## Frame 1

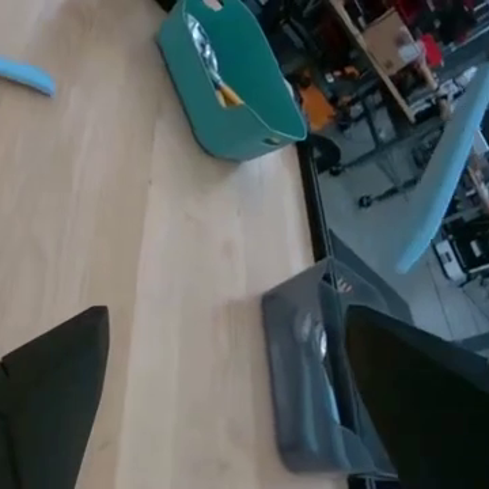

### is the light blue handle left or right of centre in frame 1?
Left.

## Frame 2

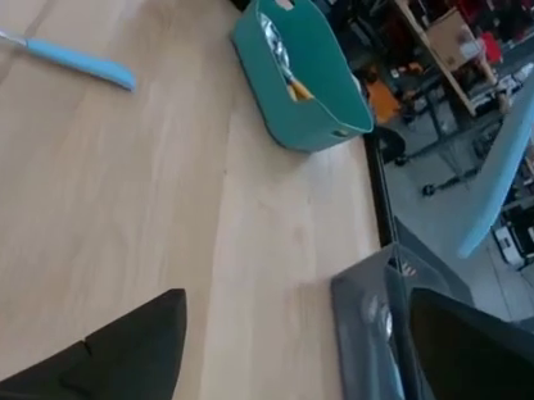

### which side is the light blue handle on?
Left.

